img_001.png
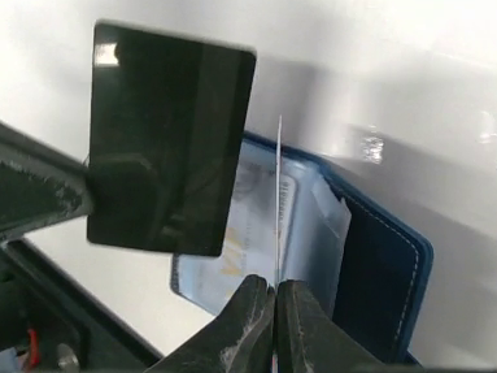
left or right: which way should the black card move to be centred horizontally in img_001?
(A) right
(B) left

A

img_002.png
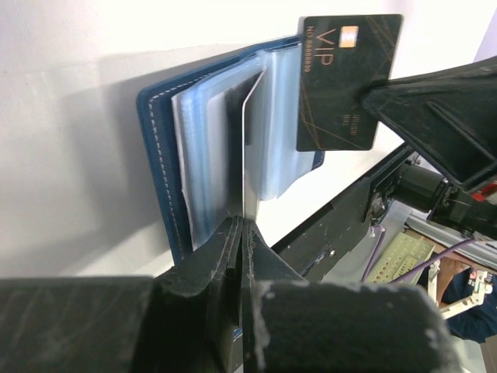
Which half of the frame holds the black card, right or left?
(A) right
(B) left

A

